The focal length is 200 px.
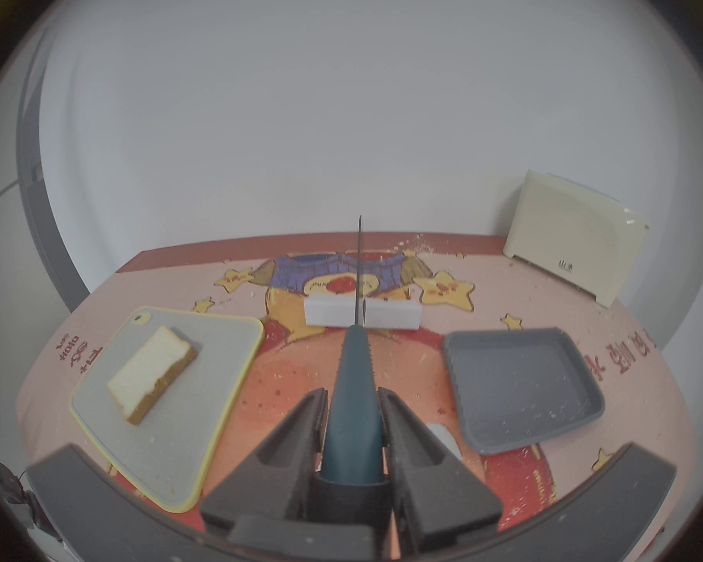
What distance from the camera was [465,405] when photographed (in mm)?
157

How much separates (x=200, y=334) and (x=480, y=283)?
1.632 feet

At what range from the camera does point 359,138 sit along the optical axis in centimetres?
32.2

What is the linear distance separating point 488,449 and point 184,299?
553 mm

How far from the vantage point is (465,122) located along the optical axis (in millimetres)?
266

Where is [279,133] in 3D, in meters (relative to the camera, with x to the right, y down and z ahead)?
(-0.144, -0.298, 0.339)

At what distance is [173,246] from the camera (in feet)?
1.815

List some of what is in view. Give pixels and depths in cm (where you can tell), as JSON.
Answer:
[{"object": "cream toaster", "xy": [575, 233]}, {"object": "grey plate", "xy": [522, 387], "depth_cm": 16.0}, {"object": "white knife holder block", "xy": [330, 310]}]

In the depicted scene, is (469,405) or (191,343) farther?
(191,343)

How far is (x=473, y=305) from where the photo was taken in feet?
0.975

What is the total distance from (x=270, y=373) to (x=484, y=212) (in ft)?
1.485

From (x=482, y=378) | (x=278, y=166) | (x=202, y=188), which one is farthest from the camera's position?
(x=202, y=188)

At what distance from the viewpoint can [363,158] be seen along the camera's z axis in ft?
1.115

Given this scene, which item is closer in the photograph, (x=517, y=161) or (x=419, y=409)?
(x=419, y=409)

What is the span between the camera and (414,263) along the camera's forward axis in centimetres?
40.4

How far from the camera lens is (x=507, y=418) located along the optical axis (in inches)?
5.42

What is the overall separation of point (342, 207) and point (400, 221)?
120 millimetres

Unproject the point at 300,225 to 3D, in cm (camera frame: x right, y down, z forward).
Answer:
(-11.3, -12.4, 43.3)
